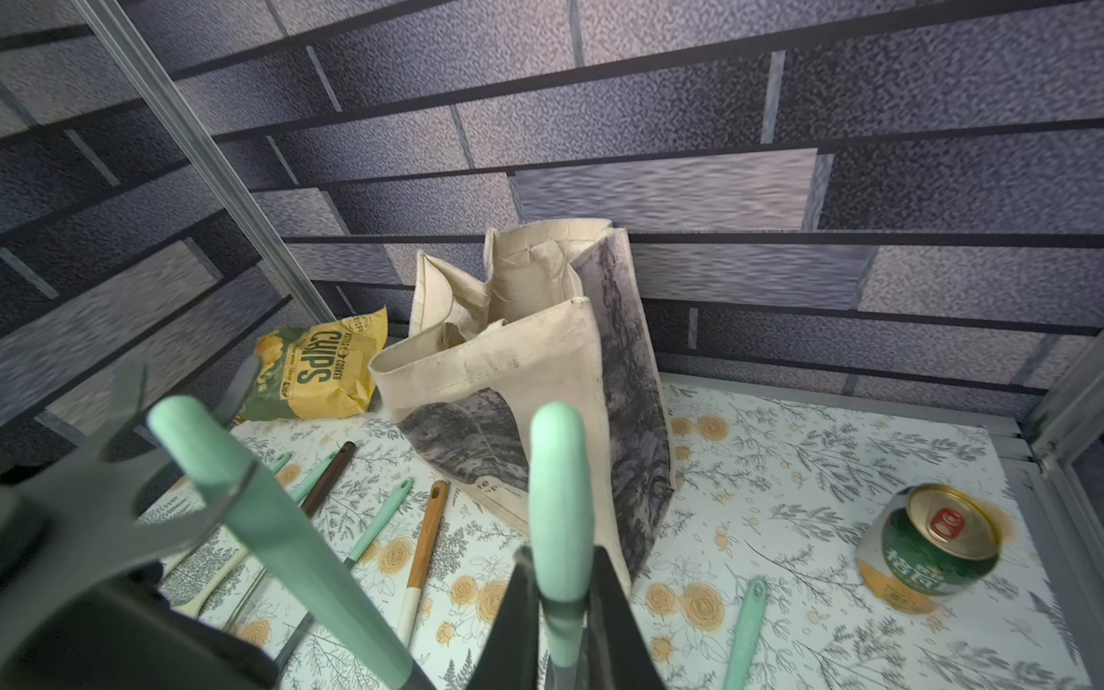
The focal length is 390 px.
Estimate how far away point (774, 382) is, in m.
0.569
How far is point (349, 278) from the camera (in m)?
0.780
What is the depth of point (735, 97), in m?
0.379
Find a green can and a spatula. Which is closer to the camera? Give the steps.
Green can: pixel (933, 537), depth ≈ 28.6 cm
Spatula: pixel (559, 472), depth ≈ 6.7 cm
Depths: 6.7 < 28.6
Answer: spatula
